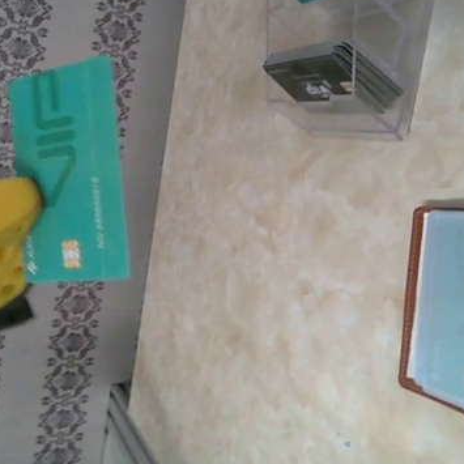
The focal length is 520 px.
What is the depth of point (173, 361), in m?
0.602
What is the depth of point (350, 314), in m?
0.344
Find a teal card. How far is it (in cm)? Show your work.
Position in the image: (66, 140)
Edges: (60, 69), (78, 280)
Size in pixels = sqrt((78 - 60)^2 + (280 - 69)^2) = 212 px
Real size ≈ 8.3 cm
Depth = focal length * real size / size in pixels = 520 * 8.3 / 212 = 20.4 cm
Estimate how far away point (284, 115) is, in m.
0.448
